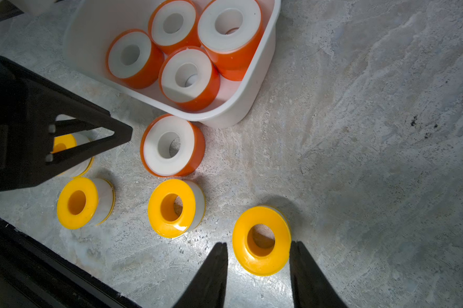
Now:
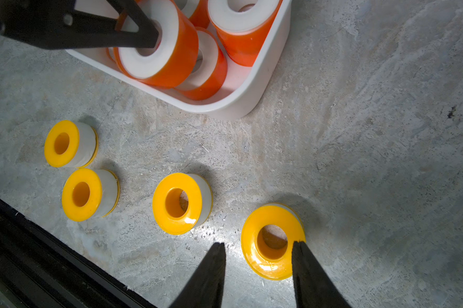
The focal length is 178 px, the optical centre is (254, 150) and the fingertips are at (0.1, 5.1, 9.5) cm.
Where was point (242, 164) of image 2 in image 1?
[233, 170]
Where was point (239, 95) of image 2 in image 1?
[231, 104]
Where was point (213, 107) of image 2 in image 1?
[208, 115]
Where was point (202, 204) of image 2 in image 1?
[195, 209]
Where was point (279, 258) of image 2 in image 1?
[267, 256]
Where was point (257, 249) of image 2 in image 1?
[247, 248]
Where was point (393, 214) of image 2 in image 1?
[369, 212]
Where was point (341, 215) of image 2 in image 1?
[324, 214]
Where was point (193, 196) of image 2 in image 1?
[187, 201]
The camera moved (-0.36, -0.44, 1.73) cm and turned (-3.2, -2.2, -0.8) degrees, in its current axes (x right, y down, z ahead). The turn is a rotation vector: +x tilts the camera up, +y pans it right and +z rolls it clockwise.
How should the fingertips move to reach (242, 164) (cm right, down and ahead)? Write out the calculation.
Same point in image 1: (233, 170)
Lens distortion: small
With the camera's turn undone = (233, 170) rotated by (3.2, 2.2, 0.8) degrees = (240, 160)
Disparity in y = 160 - 164 = -4 px, too small to triangulate
Depth by eye: about 19.4 cm
Right of the camera = (x - centre x) * depth / focal length = (242 - 254) * 19.4 / 178 = -1.3 cm
Down from the camera = (y - centre y) * depth / focal length = (164 - 150) * 19.4 / 178 = 1.5 cm
Offset = (right, down, depth) - fingertips = (-1.3, 1.5, 19.4) - (0.1, 5.1, 9.5) = (-1.4, -3.6, 9.9) cm
If I closed now, would that point be between the fingertips? no
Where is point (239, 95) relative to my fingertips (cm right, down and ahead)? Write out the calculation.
Same point in image 1: (231, 104)
Lens distortion: small
With the camera's turn undone = (231, 104) rotated by (3.2, 2.2, 0.8) degrees = (238, 93)
Disparity in y = 93 - 95 = -2 px, too small to triangulate
Depth by eye: about 13.5 cm
Right of the camera: about -1.1 cm
Down from the camera: about -3.9 cm
Offset = (right, down, depth) - fingertips = (-1.1, -3.9, 13.5) - (0.1, 5.1, 9.5) = (-1.2, -9.0, 4.0) cm
If I closed now, would that point be between the fingertips? no
